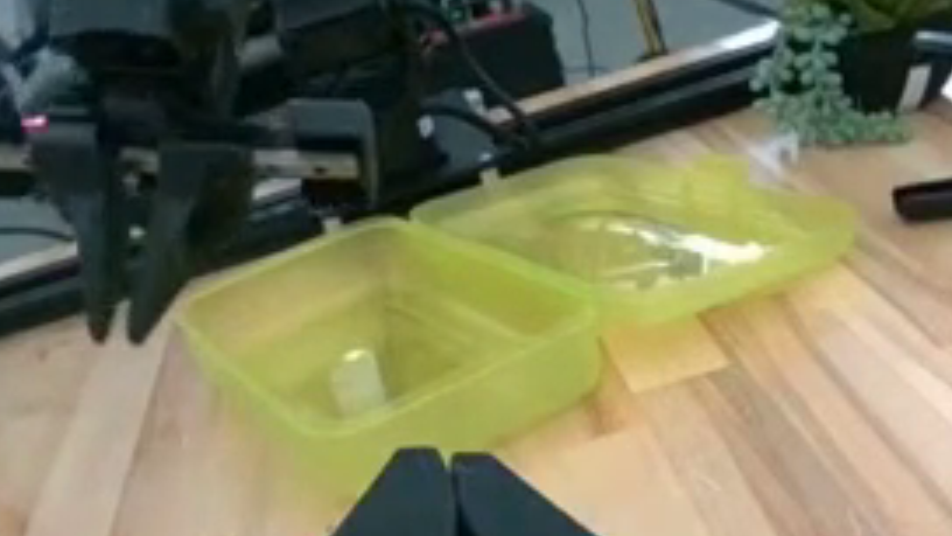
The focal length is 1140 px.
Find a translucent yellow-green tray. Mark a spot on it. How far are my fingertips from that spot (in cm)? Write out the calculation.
Where the fingertips would meet: pixel (456, 493), depth ≈ 10.9 cm
Translucent yellow-green tray: pixel (393, 341), depth ≈ 58.0 cm
Ahead = object depth - fingertip depth = 58.0 - 10.9 = 47.1 cm
Right of the fingertips ≈ 1.4 cm
Down from the fingertips ≈ 0.3 cm
Distance = √(ahead² + right² + down²) = √(47.1² + 1.4² + 0.3²) = 47.1 cm
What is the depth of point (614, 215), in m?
0.630
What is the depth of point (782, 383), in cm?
43.4
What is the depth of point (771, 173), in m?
0.622
